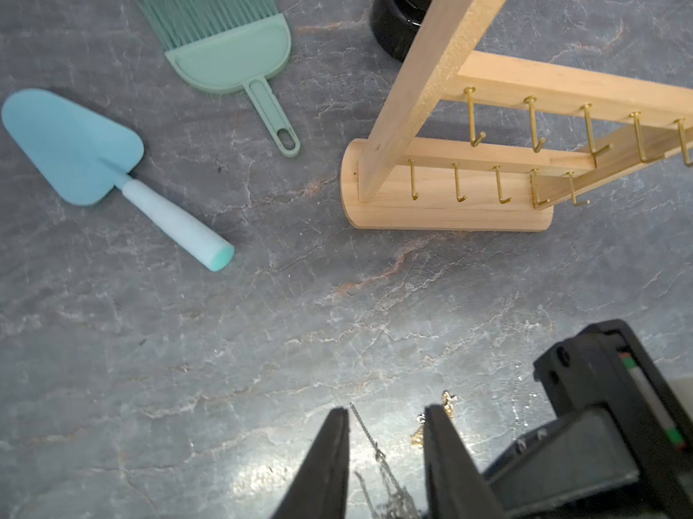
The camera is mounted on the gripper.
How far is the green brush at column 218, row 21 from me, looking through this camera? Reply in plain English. The distance between the camera and the green brush comes out to 316 millimetres.
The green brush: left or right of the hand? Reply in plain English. Relative to the gripper, the green brush is on the left.
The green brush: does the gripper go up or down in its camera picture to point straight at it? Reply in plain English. In the gripper's camera frame, the direction toward the green brush is up.
